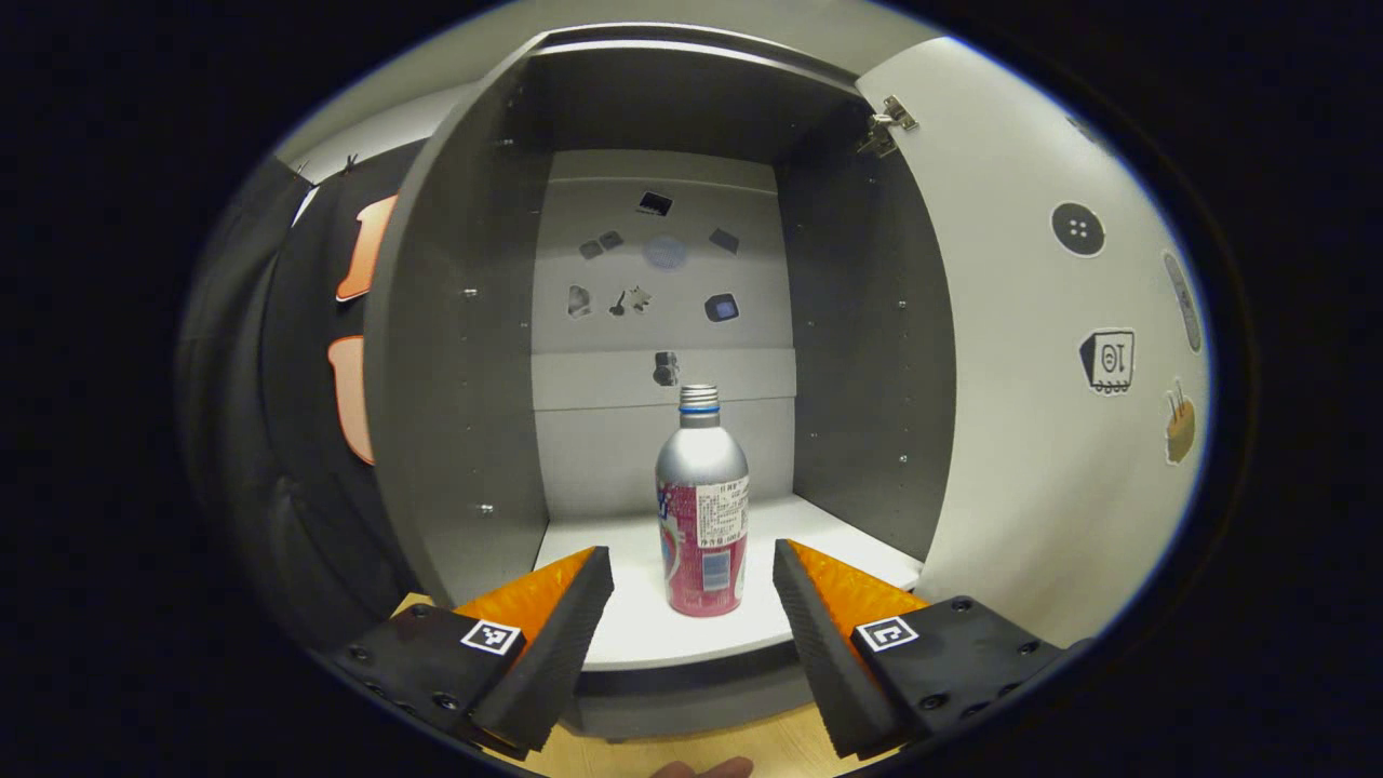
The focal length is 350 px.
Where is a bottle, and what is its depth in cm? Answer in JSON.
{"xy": [703, 466], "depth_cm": 20.7}
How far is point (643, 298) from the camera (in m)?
0.447
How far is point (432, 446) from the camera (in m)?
0.145
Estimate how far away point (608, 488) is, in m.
0.436
